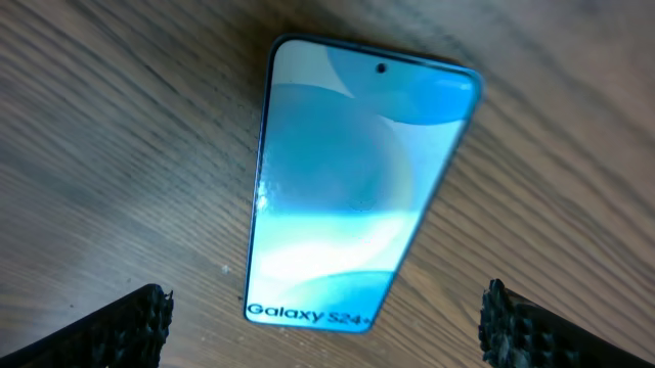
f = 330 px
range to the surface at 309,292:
17.5 cm.
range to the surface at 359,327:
19.2 cm.
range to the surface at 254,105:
12.7 cm.
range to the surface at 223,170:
14.3 cm.
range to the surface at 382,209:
14.6 cm.
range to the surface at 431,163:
13.4 cm.
